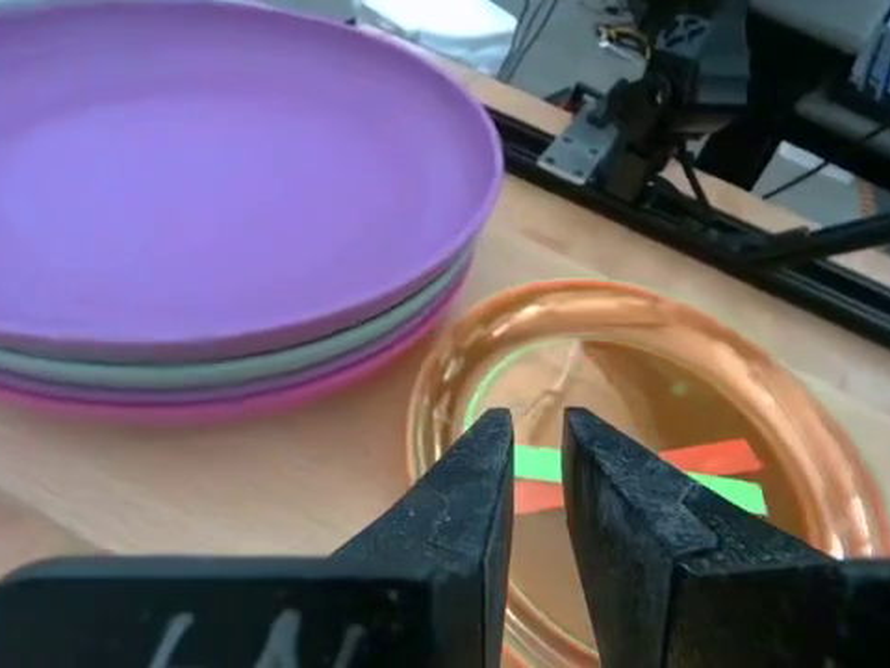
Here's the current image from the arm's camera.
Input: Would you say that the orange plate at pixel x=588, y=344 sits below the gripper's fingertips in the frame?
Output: No.
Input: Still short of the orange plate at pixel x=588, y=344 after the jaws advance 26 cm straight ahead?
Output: No.
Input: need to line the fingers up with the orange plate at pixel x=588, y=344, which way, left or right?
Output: right
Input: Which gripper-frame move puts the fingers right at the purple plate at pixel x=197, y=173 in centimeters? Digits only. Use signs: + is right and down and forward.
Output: (-11.9, -3.7, +13.6)
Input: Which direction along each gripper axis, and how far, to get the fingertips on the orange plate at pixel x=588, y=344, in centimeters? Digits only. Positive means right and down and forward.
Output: (+3.1, +2.9, +13.0)
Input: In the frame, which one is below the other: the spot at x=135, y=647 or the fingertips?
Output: The spot at x=135, y=647.
